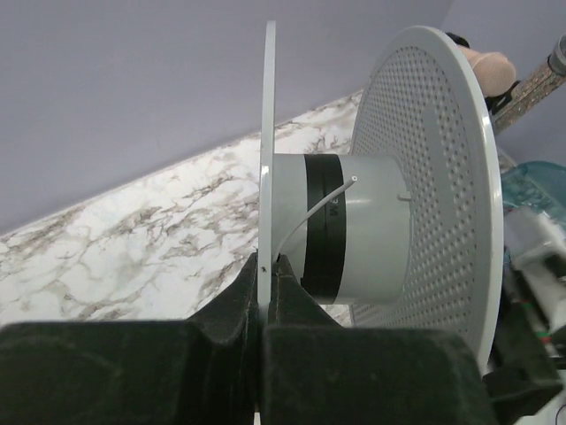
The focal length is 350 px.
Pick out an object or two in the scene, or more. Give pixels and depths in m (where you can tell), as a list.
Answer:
- perforated flange (424, 169): 0.136 m
- thin flange (265, 177): 0.095 m
- thin white strand (332, 196)

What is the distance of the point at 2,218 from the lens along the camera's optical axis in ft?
1.851

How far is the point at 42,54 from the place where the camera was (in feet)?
1.348

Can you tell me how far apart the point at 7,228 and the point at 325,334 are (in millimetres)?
730

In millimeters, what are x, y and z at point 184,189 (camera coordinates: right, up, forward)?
(-189, 50, 647)

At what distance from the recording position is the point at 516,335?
244 millimetres

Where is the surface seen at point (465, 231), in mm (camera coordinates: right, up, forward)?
(57, -5, 109)

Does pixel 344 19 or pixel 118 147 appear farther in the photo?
pixel 344 19

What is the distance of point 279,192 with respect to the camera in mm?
152

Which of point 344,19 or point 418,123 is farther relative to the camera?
point 344,19

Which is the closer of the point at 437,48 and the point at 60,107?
the point at 437,48

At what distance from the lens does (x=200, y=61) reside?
53.2 cm

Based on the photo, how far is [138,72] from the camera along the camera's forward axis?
49.3cm

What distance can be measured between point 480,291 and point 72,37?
50.5 cm

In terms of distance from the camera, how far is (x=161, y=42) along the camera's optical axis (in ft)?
1.564

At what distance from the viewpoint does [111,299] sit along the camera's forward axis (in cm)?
54.1

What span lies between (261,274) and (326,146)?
0.646 meters
